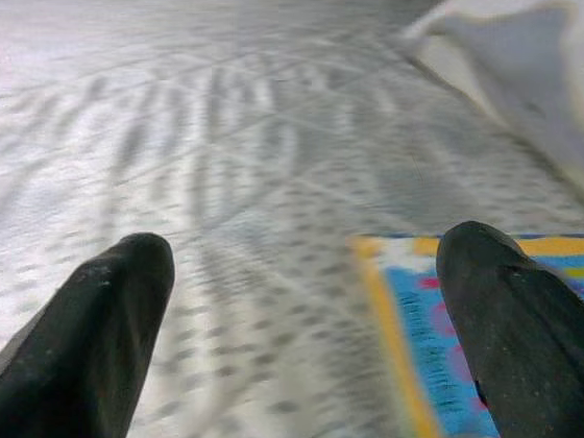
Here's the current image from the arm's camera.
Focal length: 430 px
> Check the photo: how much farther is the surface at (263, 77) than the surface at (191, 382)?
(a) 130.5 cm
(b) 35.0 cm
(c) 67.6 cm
b
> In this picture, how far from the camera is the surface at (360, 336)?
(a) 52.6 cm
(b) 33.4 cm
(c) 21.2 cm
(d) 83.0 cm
c
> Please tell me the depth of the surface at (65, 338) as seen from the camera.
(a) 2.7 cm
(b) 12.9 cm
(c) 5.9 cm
c
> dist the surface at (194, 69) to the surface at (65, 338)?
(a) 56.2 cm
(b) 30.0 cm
a
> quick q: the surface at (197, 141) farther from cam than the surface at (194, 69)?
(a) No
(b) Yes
a
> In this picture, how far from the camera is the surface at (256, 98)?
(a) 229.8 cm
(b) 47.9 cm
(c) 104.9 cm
b
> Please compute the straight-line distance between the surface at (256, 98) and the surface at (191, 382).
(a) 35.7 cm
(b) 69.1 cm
a
